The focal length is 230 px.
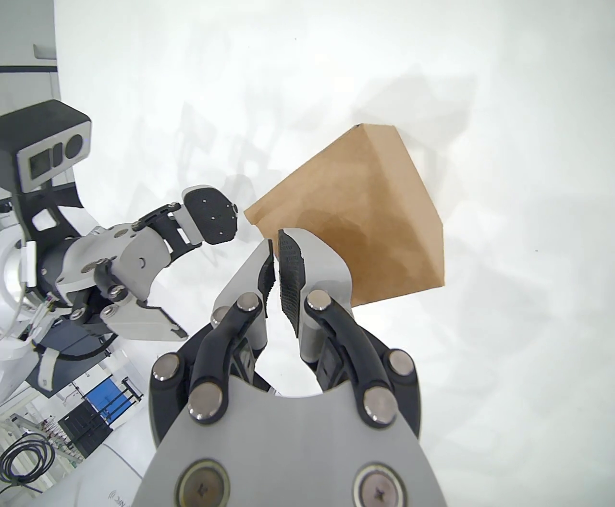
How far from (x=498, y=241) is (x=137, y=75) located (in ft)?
1.300

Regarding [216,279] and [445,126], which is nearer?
[445,126]

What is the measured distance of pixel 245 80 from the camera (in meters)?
0.196

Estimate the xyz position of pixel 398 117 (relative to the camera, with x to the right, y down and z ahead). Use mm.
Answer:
(69, -87, 152)

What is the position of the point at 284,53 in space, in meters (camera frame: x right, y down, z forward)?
(-0.010, -0.148, 0.171)

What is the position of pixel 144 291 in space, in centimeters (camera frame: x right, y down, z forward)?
(-11.7, 3.6, 17.3)

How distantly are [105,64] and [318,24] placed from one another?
30.2 cm

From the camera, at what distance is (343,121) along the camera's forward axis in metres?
0.171

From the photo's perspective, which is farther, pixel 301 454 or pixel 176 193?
pixel 176 193

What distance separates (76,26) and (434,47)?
1.489 feet

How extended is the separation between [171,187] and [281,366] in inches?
12.09

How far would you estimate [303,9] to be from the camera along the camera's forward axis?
0.152 metres

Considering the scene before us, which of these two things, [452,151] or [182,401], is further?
[452,151]

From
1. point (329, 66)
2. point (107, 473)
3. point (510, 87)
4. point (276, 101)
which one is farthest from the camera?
point (107, 473)

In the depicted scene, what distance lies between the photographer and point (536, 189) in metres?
0.129

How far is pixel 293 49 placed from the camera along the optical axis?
167 mm

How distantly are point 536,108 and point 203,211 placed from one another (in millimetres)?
242

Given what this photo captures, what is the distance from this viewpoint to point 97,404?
11.558 ft

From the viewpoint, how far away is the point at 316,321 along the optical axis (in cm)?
8.0

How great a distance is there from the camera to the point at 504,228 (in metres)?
0.146

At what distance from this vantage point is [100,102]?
0.309 metres

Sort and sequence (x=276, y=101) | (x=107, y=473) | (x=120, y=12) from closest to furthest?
(x=276, y=101), (x=120, y=12), (x=107, y=473)

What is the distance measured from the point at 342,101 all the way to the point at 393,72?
0.125 ft
